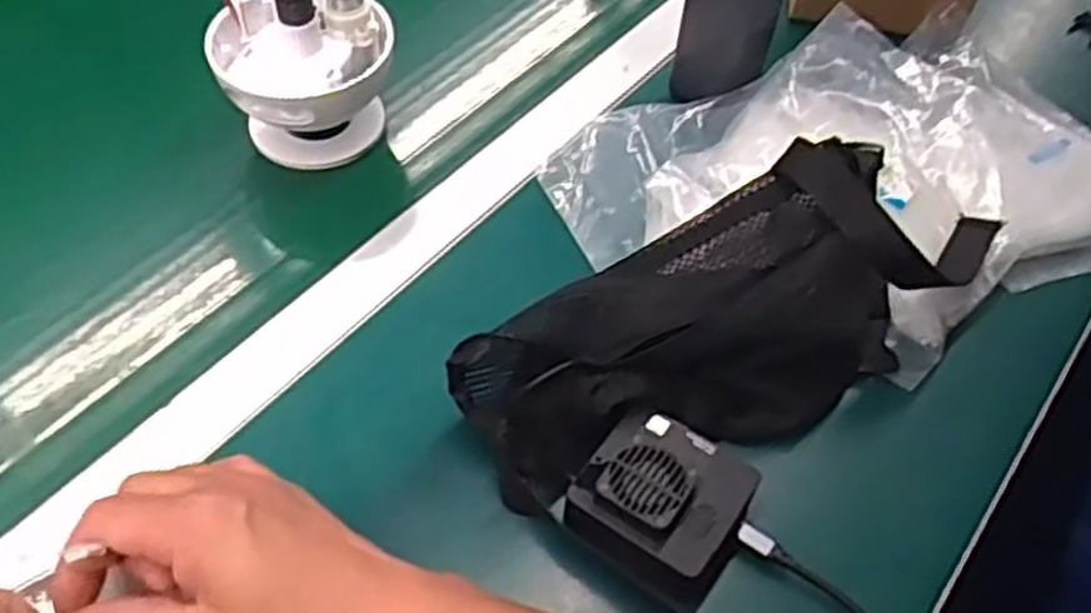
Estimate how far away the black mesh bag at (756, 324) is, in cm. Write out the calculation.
Edge pixels: (510, 508), (990, 219)
Actual span ≈ 31.0 cm
Span in the image = √((990 - 510)² + (508 - 219)²) = 560 px
Focal length ≈ 960 px
Distance from the camera = focal length × actual span / span in the image = 960 × 31.0 / 560 = 53.1 cm
